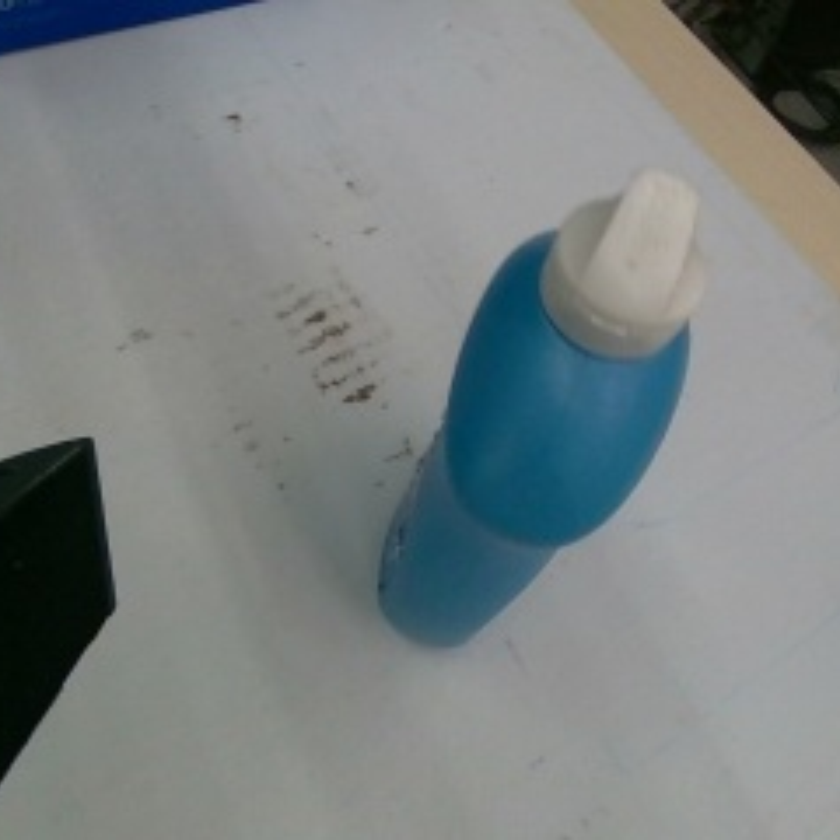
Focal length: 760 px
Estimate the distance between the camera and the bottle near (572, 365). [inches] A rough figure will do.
6
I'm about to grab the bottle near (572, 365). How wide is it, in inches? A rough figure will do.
2
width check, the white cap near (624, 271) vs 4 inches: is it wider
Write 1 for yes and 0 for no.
0
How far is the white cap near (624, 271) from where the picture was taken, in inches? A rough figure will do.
6
